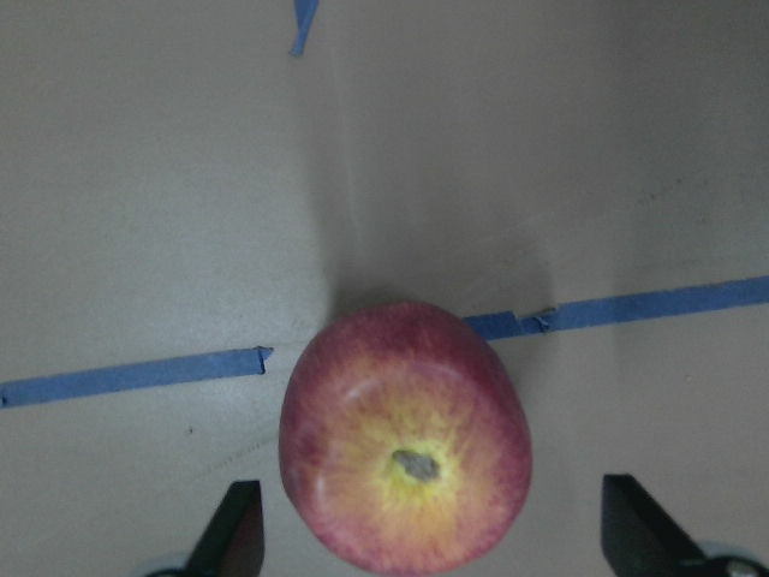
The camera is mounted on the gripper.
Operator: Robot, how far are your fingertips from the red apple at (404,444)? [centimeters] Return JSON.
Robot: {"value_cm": 3.0}
